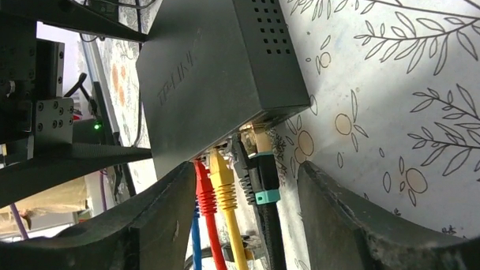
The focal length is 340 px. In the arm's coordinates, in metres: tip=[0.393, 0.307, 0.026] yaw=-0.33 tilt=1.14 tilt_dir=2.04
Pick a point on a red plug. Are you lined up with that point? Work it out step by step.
Red plug: at (205, 196)
Spot straight below the gripper: (258, 164)
Gap right in the image ≈ -0.062 m
Gap up in the image ≈ -0.037 m
Image right, in the arm's axes = (cos(yaw), sin(yaw)) = (cos(-0.33), sin(-0.33)) = (0.946, -0.324)
Image up, in the arm's axes = (-sin(yaw), cos(yaw)) = (0.324, 0.946)
Move = gap right × image right + gap up × image up = -0.062 × (0.946, -0.324) + (-0.037) × (0.324, 0.946) = (-0.071, -0.015) m
New position = tip + move = (0.393, 0.307) + (-0.071, -0.015) = (0.322, 0.292) m
Length of the move = √((-0.071)² + (-0.015)²) = 0.073 m
Lined up (within 0.02 m)? 0.073 ≥ 0.02, so no
